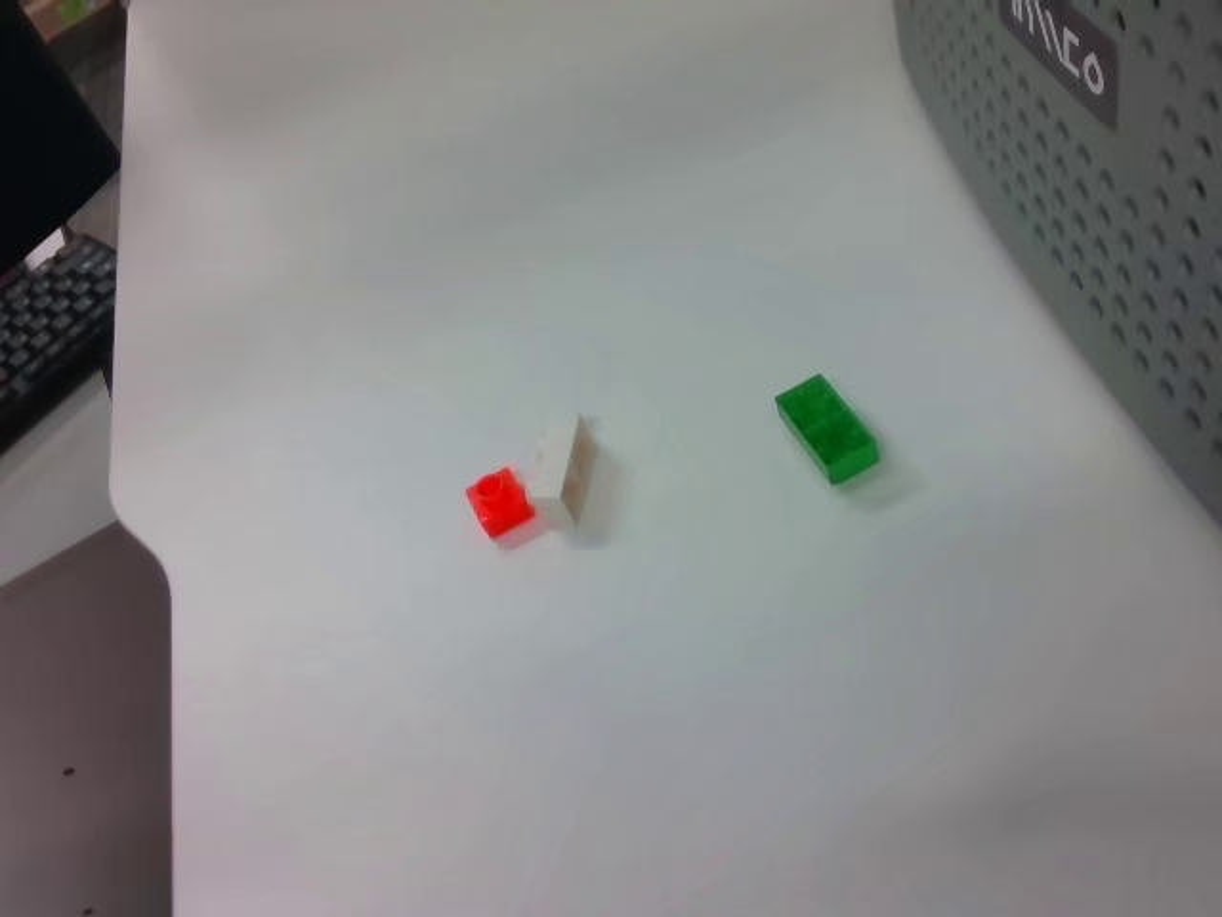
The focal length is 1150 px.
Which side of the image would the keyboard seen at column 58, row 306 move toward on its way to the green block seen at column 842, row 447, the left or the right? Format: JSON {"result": "right"}
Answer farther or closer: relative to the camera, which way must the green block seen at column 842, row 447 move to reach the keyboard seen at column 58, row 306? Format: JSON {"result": "farther"}
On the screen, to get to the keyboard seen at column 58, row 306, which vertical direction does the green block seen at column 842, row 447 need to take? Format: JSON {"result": "up"}
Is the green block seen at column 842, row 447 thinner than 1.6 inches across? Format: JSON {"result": true}
